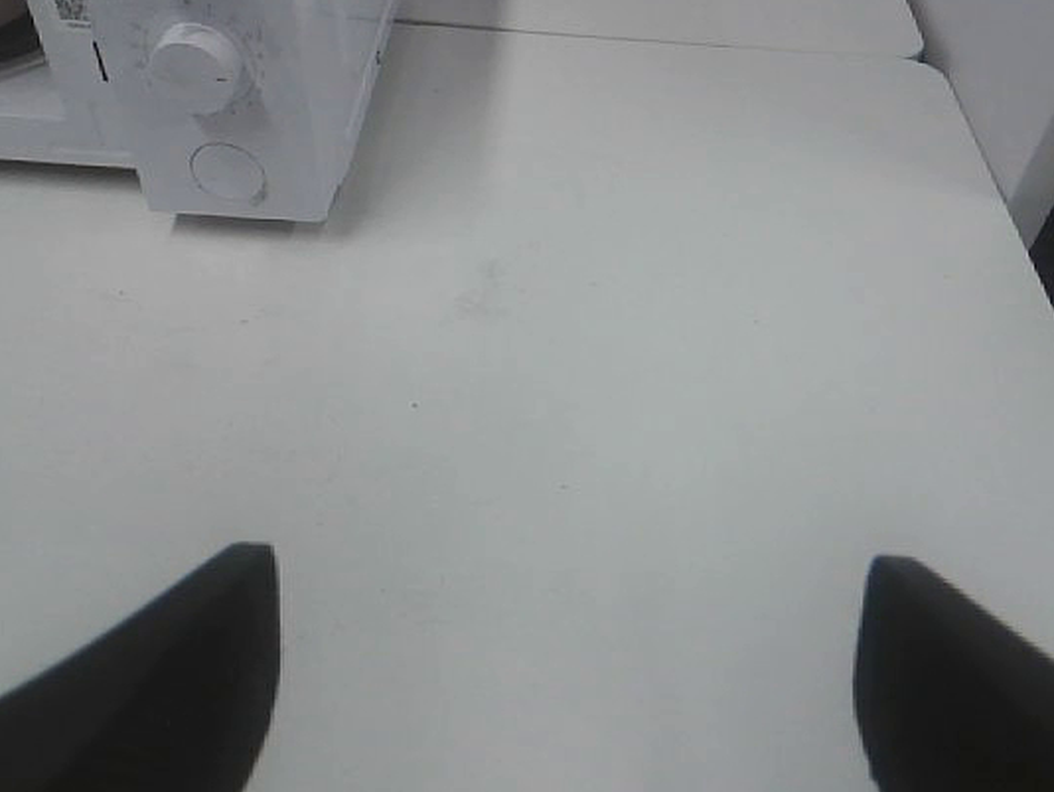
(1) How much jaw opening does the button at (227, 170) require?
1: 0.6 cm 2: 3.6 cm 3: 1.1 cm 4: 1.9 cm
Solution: 2
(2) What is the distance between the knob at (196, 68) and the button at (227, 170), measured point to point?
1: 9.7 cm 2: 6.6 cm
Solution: 2
